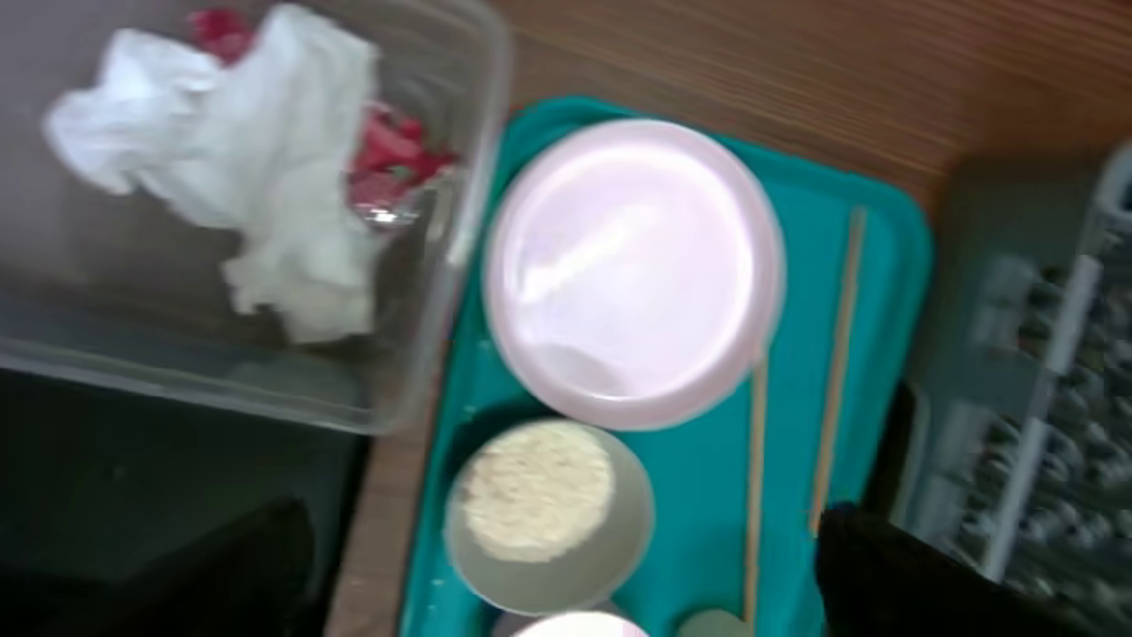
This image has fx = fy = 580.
Input: I'm wondering whether the pale pink plate seen at 634,273 is less wide than 100 millimetres. Yes or no?
Output: no
Input: How much distance lies between the teal tray seen at 685,581 and the pale pink plate seen at 634,273, point to point?
Output: 224 millimetres
Input: Quick one: depth of the chopstick seen at 842,330?
Output: 402 millimetres
